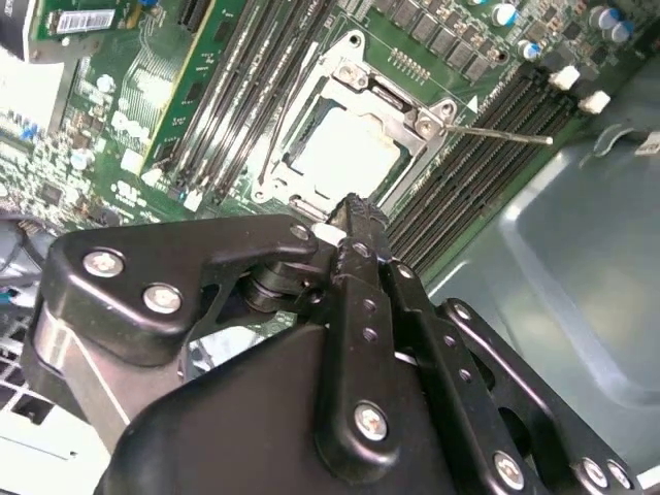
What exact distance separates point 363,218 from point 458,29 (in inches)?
4.13

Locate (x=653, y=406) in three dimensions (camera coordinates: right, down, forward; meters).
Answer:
(0.098, 0.049, 0.122)

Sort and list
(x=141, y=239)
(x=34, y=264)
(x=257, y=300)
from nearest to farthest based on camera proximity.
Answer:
(x=141, y=239), (x=257, y=300), (x=34, y=264)

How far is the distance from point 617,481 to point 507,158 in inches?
6.51

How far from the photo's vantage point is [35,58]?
0.137 metres

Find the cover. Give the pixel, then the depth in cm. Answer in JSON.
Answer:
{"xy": [390, 98], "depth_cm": 19.7}

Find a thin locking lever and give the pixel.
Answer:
(505, 134)

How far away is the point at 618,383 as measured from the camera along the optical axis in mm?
134

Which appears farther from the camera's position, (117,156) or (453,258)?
(453,258)

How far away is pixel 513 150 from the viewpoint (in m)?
0.210

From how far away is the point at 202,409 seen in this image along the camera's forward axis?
0.190ft

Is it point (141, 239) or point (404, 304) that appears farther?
point (404, 304)

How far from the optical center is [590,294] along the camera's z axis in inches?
6.31

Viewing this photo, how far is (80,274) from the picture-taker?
6.5cm

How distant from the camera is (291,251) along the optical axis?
107 millimetres

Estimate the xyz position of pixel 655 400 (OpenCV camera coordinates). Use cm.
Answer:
(10.0, 4.7, 12.3)

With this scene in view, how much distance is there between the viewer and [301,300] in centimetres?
11.4

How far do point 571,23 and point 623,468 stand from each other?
7.14 inches

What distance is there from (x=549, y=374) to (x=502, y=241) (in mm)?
83
